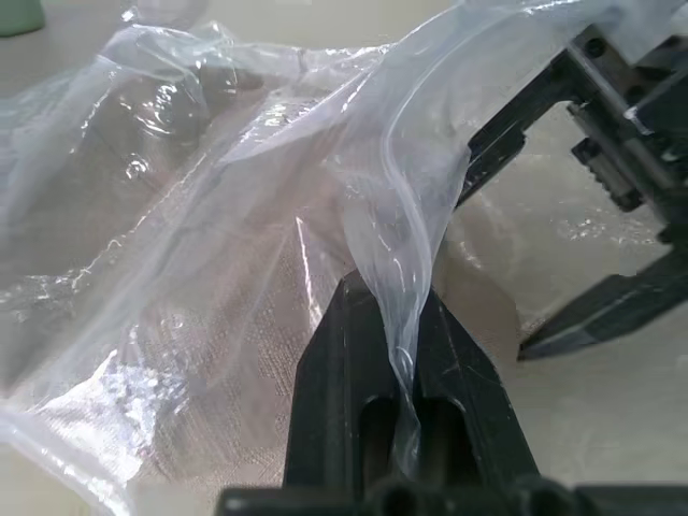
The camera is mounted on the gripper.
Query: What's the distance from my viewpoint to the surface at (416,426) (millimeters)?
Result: It's about 62 millimeters away.
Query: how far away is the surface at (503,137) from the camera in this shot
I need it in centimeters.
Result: Approximately 13.5 centimeters.
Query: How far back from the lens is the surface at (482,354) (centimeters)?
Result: Its depth is about 6.5 centimeters.
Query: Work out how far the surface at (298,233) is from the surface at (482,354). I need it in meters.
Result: Close to 0.063 meters.
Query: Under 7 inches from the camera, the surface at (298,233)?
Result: yes
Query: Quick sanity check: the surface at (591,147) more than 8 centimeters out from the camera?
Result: yes
